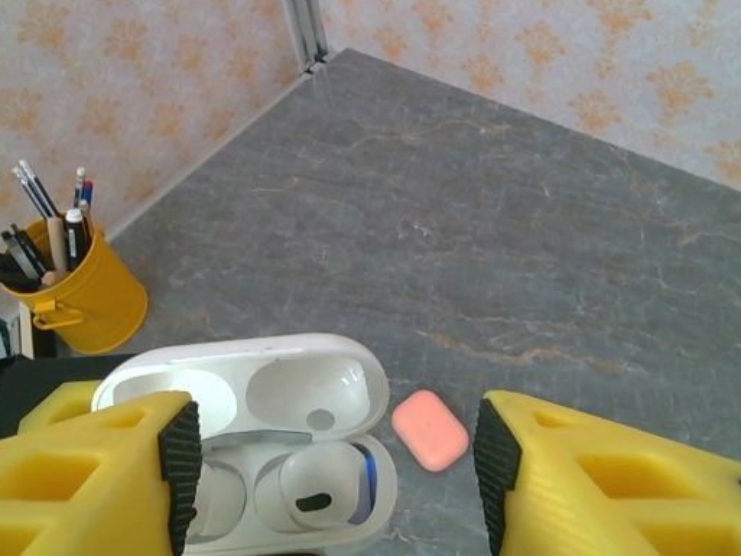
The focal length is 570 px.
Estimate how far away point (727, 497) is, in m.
0.060
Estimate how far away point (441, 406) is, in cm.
45.6
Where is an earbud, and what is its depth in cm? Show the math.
Pixel: (318, 490)
Endpoints: (254, 493), (366, 481)
Apparent size = sqrt((366 - 254)**2 + (493 - 481)**2) = 113 px
Real size ~ 2.3 cm
Depth = focal length * real size / apparent size = 570 * 2.3 / 113 = 11.6 cm
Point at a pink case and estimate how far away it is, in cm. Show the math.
Pixel: (434, 433)
Endpoints: (407, 447), (452, 413)
Apparent size = sqrt((452 - 407)**2 + (447 - 413)**2) = 56 px
Real size ~ 4.5 cm
Depth = focal length * real size / apparent size = 570 * 4.5 / 56 = 45.8 cm
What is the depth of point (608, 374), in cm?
46.8
